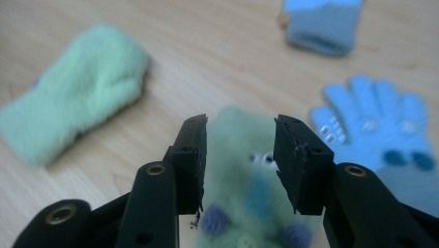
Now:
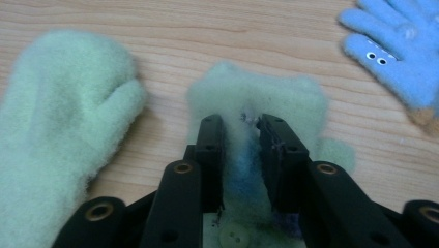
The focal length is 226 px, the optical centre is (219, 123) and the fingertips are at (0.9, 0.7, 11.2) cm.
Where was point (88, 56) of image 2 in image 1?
[114, 51]
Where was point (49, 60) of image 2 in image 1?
[91, 46]
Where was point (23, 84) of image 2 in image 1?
[71, 55]
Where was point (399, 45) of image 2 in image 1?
[353, 131]
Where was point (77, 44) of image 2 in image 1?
[112, 40]
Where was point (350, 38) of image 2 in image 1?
[319, 109]
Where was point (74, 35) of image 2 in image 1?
[113, 33]
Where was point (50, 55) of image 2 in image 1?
[93, 42]
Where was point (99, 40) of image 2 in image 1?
[127, 42]
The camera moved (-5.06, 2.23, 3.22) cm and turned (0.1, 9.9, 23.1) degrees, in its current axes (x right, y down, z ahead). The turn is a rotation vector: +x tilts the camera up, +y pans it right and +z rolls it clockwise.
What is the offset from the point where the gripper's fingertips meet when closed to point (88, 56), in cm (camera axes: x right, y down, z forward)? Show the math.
In image 1: (114, 51)
Lens distortion: small
Corrected for the turn = (114, 51) rotated by (-0.1, -9.9, -23.1) degrees = (40, 104)
Disparity in x = 40 - 88 = -48 px
Pixels from centre = 40 - 219 = -179 px
Depth = (focal length × move right - pixels from centre × move ahead) / disparity = (226 × (-5.06) - (-179) × 3.22) / (-48) = (-1143.56 - (-576.38)) / (-48) = -567.18 / (-48) = 11.8 cm
Right of the camera = (x - centre x) × depth / focal length = (88 - 219) × 11.8 / 226 = -6.8 cm
Down from the camera = (y - centre y) × depth / focal length = (56 - 123) × 11.8 / 226 = -3.5 cm
Offset = (right, down, depth) - fingertips = (-6.8, -3.5, 11.8) - (0.9, 0.7, 11.2) = (-7.7, -4.2, 0.6) cm
If I closed now, would that point be between the fingertips? no
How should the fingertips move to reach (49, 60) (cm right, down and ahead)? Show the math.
In image 1: (91, 46)
Lens distortion: small
Corrected for the turn = (91, 46) rotated by (-0.1, -9.9, -23.1) degrees = (10, 108)
Disparity in y = 108 - 60 = 48 px
Pixels from centre = 108 - 123 = -15 px
Depth = (focal length × move down - pixels from centre × move ahead) / disparity = (226 × 2.23 - (-15) × 3.22) / 48 = (503.98 - (-48.3)) / 48 = 552.28 / 48 = 11.5 cm
Right of the camera ≈ -8.8 cm
Down from the camera ≈ -3.3 cm
Offset = (right, down, depth) - fingertips = (-8.8, -3.3, 11.5) - (0.9, 0.7, 11.2) = (-9.7, -4.0, 0.3) cm
If I closed now, would that point be between the fingertips? no
